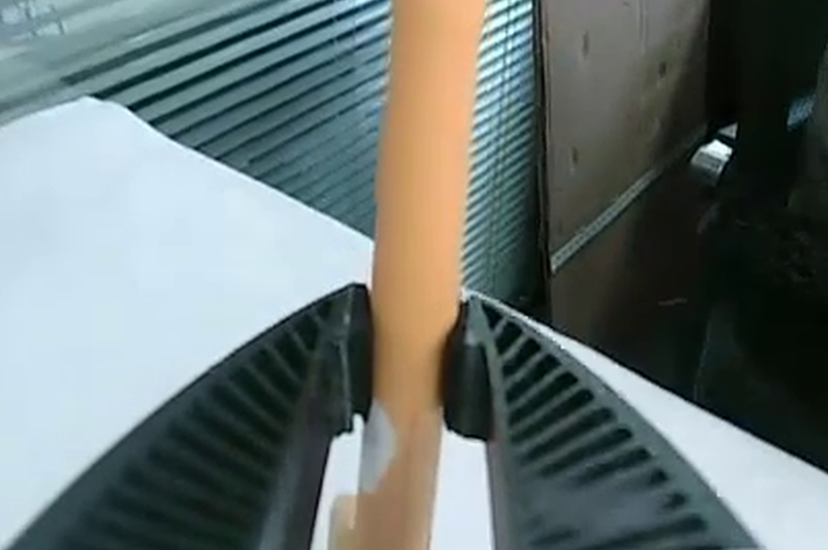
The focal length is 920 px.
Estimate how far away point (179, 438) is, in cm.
10.3
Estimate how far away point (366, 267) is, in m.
0.510
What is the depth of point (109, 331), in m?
0.471
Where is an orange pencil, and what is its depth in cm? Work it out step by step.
Pixel: (424, 169)
Edge pixels: (377, 243), (461, 251)
Span in the image = sqrt((461 - 377)^2 + (251 - 243)^2) = 84 px
Real span ≈ 1.2 cm
Distance from the camera = focal length * real span / span in the image = 920 * 1.2 / 84 = 13.1 cm
